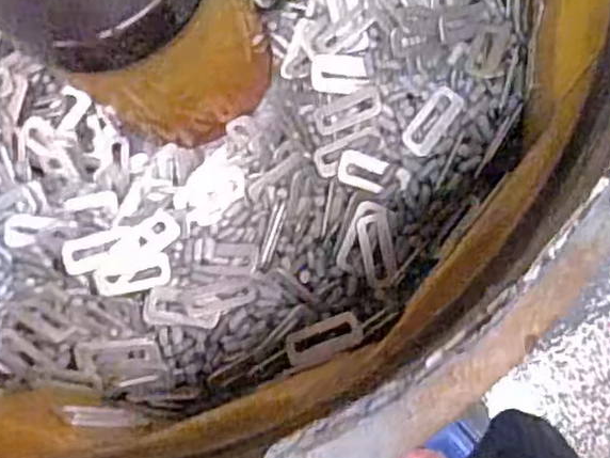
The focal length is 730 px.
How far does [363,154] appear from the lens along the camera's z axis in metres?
0.584

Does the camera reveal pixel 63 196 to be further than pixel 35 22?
Yes

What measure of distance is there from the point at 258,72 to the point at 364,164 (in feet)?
0.555

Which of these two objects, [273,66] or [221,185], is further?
[273,66]

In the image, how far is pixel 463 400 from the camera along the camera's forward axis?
382mm

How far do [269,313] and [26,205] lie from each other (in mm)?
224

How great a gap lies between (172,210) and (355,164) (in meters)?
0.155

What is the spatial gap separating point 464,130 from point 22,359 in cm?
40.7

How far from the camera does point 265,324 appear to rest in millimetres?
583

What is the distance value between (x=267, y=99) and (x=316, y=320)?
0.233m

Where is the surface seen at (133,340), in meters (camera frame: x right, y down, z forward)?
(-0.137, 0.090, 0.598)

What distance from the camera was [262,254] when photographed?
23.19 inches

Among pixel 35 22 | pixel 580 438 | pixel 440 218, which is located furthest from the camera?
pixel 580 438

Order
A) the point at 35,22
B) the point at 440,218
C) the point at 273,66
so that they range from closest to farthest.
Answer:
the point at 35,22, the point at 440,218, the point at 273,66

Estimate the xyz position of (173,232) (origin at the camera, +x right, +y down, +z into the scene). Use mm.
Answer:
(-107, 3, 606)

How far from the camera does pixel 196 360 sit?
0.594 meters

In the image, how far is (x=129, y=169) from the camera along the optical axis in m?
0.685

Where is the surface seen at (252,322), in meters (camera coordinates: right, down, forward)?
(-0.041, 0.075, 0.585)

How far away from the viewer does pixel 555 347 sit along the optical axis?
146.3cm

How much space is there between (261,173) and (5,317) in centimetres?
24.5

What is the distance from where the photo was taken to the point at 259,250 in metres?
0.589

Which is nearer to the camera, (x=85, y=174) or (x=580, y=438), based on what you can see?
(x=85, y=174)

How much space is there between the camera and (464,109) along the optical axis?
58.1 centimetres
